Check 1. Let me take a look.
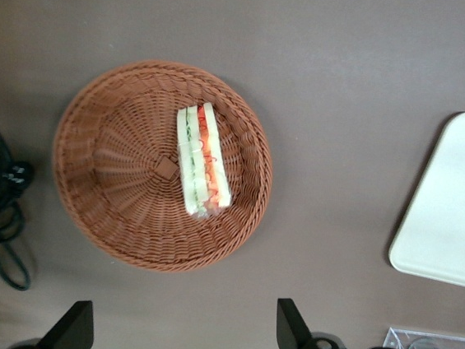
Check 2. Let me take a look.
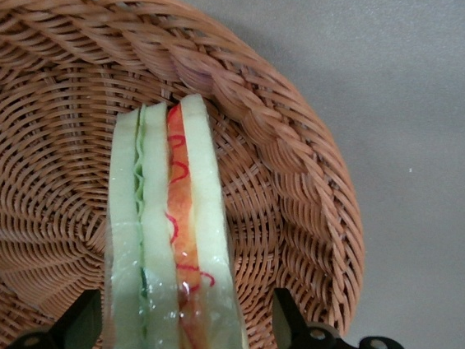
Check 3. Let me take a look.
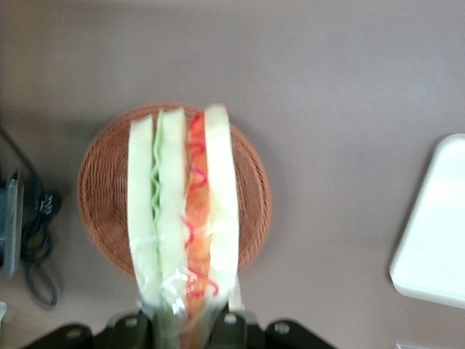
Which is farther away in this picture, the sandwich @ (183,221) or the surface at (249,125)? surface at (249,125)
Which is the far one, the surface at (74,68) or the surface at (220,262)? surface at (74,68)
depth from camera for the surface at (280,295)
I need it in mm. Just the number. 555
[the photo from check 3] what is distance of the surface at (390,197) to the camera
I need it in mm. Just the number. 503
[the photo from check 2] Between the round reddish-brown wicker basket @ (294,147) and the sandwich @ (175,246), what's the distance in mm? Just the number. 63
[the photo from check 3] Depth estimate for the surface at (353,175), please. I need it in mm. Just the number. 499
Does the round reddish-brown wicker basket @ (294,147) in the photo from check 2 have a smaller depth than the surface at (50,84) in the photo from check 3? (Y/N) Y.
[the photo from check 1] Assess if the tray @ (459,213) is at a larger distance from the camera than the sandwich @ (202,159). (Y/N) Y.
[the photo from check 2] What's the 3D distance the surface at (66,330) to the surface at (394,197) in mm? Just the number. 186
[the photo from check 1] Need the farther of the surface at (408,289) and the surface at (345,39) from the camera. surface at (408,289)
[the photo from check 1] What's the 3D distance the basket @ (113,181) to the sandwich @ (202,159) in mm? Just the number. 166
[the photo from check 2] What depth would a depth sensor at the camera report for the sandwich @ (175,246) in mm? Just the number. 124
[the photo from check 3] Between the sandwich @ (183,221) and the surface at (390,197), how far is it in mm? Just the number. 454
